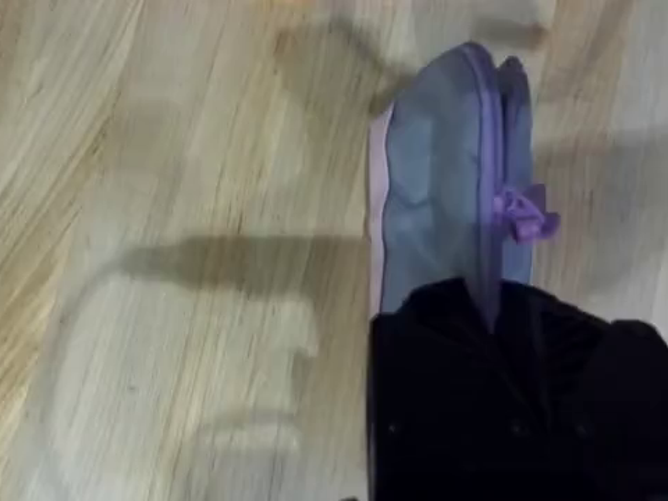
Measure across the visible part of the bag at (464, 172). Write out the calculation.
Real size ≈ 8.8 cm
Edge pixels: (464, 45), (464, 279)
Size in pixels = 279 − 45 = 234 px
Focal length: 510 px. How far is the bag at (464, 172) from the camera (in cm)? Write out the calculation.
Depth = focal length × real size ÷ size in pixels = 510 × 8.8 ÷ 234 = 19.2 cm
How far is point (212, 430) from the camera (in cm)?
26.6
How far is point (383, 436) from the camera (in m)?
0.127
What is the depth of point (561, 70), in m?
0.297
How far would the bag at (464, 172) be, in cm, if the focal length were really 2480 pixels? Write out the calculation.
Depth = focal length × real size ÷ size in pixels = 2480 × 8.8 ÷ 234 = 93.3 cm
